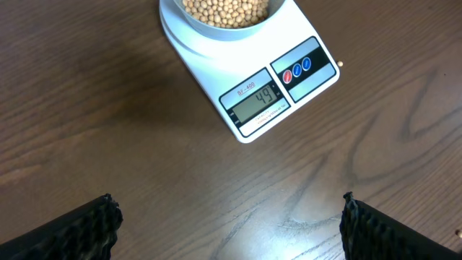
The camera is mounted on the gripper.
Operator: For this frame, decide whether the end effector is aligned with the scale at 262,73 to within 1.5cm.
[a] No
[b] Yes
Robot: a
Operator: The scale at 262,73 — depth?
[a] 46.2cm
[b] 27.0cm
[c] 79.1cm
[d] 15.8cm
Robot: b
Operator: How far apart are the fingertips and the bowl at 219,33?
[a] 9.0cm
[b] 4.7cm
[c] 17.4cm
Robot: c
